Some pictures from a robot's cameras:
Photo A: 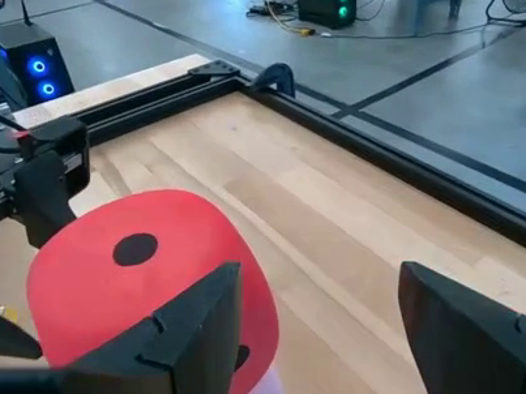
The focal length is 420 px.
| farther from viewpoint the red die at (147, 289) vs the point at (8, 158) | the point at (8, 158) |
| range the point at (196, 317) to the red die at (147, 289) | 0.08 meters |
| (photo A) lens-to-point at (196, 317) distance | 0.07 meters |
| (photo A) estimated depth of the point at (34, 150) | 0.26 meters |
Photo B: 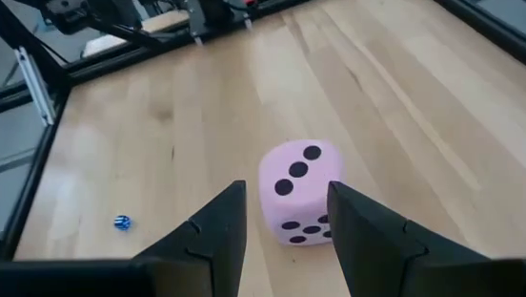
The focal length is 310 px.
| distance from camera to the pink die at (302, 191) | 0.27 meters |
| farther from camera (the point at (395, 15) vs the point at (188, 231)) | the point at (395, 15) |
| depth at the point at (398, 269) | 0.06 meters |
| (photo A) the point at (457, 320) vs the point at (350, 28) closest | the point at (457, 320) |
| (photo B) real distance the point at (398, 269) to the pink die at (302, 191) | 0.21 meters |
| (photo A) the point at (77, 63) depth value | 3.20 meters |
